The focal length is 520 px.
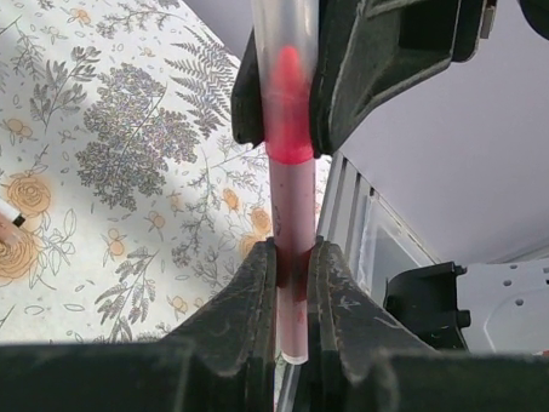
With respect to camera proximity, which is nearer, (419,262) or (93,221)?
(93,221)

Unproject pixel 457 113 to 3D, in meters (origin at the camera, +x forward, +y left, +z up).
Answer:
(0.630, -0.227, 0.115)

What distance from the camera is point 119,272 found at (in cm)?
36.9

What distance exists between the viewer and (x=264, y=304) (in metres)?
0.10

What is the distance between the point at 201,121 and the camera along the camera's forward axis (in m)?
0.51

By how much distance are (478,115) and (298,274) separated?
57.2cm

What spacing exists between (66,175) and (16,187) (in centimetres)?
3.8

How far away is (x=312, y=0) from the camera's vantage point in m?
0.10

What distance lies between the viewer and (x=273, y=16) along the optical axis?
9.5 centimetres

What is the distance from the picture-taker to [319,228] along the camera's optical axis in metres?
0.58

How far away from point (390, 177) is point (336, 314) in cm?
64.0

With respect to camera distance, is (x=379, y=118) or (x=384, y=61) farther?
(x=379, y=118)

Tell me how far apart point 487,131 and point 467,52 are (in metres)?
0.52

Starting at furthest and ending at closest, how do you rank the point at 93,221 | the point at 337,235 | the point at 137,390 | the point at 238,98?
the point at 337,235
the point at 93,221
the point at 238,98
the point at 137,390

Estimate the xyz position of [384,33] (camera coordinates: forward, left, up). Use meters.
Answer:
(0.138, -0.030, 0.047)

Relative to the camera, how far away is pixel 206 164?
19.19 inches

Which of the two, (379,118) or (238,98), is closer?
(238,98)

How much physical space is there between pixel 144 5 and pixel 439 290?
1.290 feet

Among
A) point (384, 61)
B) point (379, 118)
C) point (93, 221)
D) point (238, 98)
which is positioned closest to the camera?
point (238, 98)

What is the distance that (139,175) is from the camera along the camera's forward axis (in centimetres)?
42.2

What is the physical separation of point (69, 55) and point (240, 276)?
1.228ft

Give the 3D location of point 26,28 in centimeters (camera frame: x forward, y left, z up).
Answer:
(40.3, 18.9, 13.5)

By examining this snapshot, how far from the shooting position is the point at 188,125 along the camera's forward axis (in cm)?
49.3
